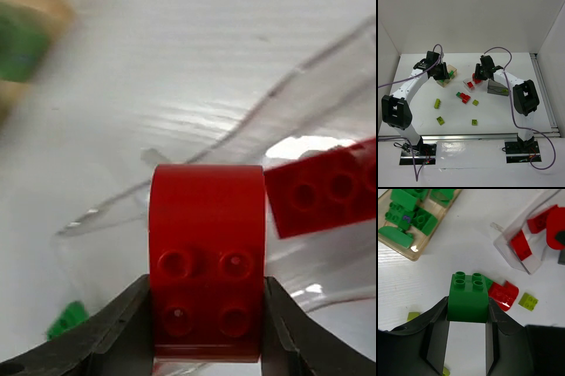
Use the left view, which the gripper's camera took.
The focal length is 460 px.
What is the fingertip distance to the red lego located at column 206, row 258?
2.6 centimetres
